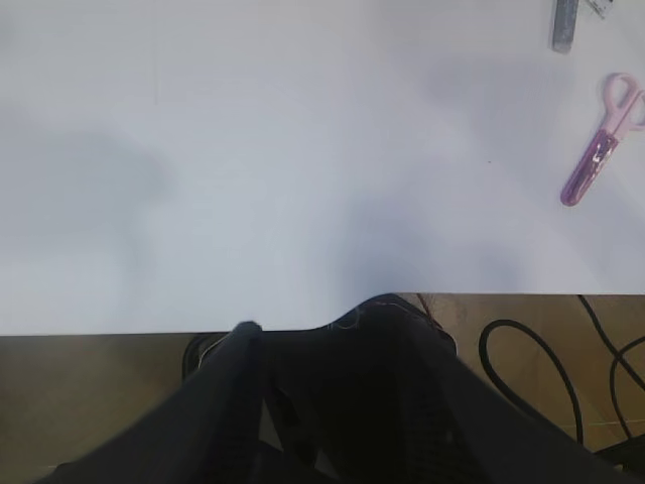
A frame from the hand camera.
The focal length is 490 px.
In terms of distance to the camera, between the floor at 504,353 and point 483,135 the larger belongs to the floor at 504,353.
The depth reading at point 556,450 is 69 mm.
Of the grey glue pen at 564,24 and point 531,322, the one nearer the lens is the grey glue pen at 564,24.
